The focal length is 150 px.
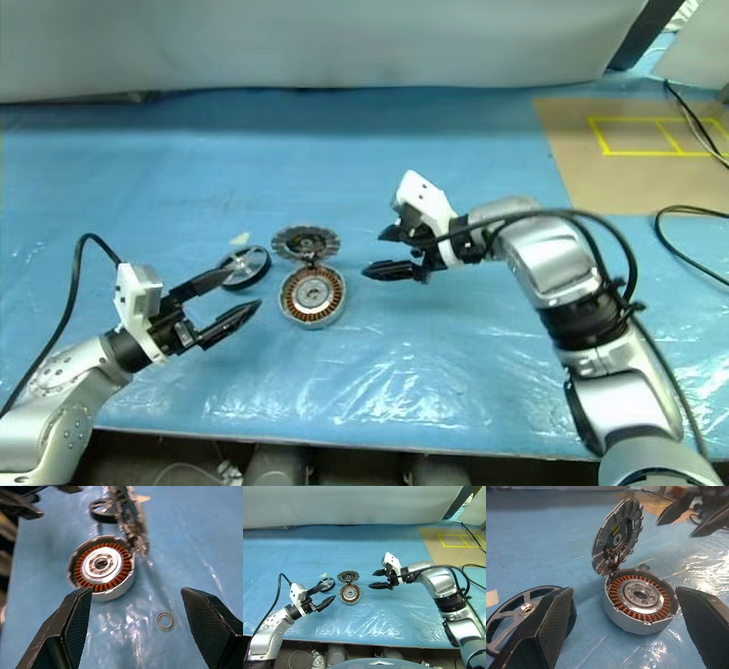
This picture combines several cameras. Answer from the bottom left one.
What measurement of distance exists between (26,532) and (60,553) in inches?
4.28

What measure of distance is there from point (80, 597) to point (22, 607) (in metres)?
0.183

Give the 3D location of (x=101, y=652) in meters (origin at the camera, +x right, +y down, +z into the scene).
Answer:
(-0.022, 0.086, 0.172)

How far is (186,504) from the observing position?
258 millimetres

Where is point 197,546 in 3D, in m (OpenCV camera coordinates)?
(0.113, -0.046, 0.218)

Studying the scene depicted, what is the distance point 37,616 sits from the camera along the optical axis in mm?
204

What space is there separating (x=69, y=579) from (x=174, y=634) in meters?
0.144

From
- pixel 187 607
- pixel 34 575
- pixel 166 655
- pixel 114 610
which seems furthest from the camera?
pixel 34 575

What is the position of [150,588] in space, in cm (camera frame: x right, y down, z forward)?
(4.1, 1.4, 20.1)

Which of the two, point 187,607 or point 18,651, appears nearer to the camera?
point 187,607

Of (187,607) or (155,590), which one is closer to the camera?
(187,607)

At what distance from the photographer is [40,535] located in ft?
0.945

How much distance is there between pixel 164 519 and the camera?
0.255 m

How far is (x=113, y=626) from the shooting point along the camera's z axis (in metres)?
0.185

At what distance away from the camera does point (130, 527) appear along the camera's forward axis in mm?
167

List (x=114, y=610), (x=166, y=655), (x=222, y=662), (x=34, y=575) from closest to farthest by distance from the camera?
(x=222, y=662), (x=166, y=655), (x=114, y=610), (x=34, y=575)

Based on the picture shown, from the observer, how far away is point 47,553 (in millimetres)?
260

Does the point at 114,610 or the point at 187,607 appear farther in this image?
the point at 114,610

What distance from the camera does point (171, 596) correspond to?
191 millimetres

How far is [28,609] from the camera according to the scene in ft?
0.690

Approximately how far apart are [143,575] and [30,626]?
165mm

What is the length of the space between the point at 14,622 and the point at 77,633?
0.182 metres

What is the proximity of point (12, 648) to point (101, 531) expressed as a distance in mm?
213
